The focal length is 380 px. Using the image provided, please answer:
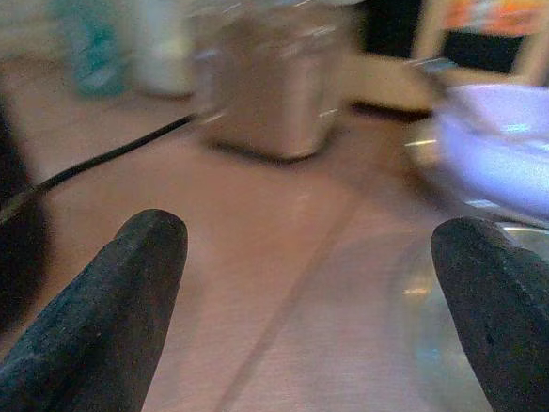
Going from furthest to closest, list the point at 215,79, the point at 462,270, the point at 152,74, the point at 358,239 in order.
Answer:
the point at 152,74 > the point at 215,79 > the point at 358,239 > the point at 462,270

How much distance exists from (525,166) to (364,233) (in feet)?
0.322

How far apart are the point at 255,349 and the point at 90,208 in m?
0.156

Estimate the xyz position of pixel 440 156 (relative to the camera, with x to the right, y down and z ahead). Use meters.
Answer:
(0.111, -0.033, 0.251)

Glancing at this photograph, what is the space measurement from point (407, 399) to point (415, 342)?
2.9 cm

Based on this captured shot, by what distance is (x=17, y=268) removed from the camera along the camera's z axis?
17.1 centimetres

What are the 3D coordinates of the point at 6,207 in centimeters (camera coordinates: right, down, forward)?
(-11.2, 0.1, 16.1)

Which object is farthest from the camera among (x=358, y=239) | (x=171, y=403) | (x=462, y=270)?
(x=358, y=239)

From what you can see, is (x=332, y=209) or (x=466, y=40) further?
(x=466, y=40)

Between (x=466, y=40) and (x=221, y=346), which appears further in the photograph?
(x=466, y=40)

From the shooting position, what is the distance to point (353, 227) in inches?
9.85

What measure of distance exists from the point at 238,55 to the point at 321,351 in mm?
204

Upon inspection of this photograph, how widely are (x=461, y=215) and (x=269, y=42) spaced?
0.173m

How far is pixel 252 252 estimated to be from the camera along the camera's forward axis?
0.228 metres

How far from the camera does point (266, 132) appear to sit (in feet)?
0.962

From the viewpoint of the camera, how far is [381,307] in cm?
19.5

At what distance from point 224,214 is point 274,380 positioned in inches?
4.83

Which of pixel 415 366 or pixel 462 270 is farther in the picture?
pixel 415 366

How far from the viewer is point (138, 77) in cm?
44.0

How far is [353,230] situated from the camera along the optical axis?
9.74 inches

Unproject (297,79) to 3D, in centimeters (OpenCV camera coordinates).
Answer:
(1.6, -8.8, 26.5)

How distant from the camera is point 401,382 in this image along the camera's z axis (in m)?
0.160

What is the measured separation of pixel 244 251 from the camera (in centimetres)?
22.8
